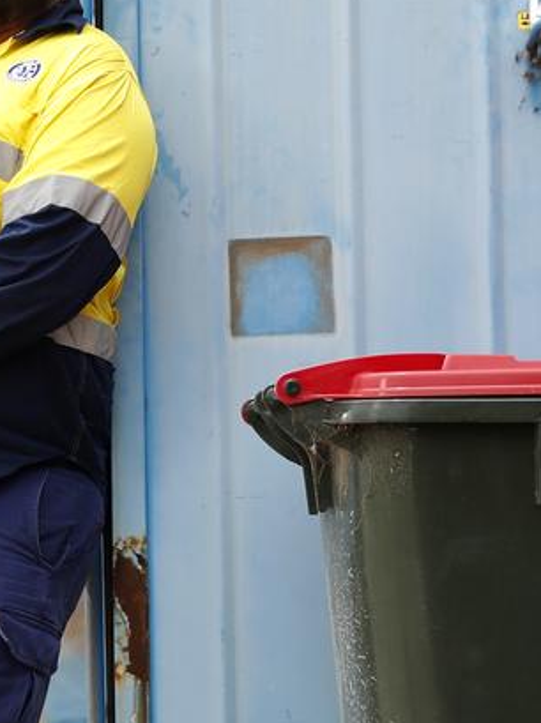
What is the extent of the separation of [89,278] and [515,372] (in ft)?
2.33

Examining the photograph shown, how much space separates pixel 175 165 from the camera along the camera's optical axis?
3.53 meters

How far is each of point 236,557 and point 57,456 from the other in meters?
0.35

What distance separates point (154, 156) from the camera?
337 cm

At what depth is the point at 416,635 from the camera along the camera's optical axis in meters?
2.84

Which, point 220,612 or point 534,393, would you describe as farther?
point 220,612

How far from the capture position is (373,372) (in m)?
2.97

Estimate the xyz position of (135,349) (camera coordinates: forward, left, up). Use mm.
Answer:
(3505, 217, 20)

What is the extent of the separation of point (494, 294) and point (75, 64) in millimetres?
744

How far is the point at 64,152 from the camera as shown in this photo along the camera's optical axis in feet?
10.6

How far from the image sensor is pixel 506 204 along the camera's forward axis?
347 centimetres

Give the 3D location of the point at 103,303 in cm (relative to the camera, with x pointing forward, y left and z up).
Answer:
(342, 26, 9)

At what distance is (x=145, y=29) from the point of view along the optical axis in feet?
11.7

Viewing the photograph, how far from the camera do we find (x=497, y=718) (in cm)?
281

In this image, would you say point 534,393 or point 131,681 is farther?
point 131,681

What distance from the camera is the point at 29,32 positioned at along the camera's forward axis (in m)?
3.40

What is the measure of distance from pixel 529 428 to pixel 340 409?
0.25 m

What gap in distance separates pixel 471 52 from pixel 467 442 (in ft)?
2.89

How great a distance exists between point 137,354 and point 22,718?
0.65 meters

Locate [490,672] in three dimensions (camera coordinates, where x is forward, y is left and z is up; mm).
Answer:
(2817, -285, -403)

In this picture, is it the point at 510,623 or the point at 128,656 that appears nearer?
the point at 510,623
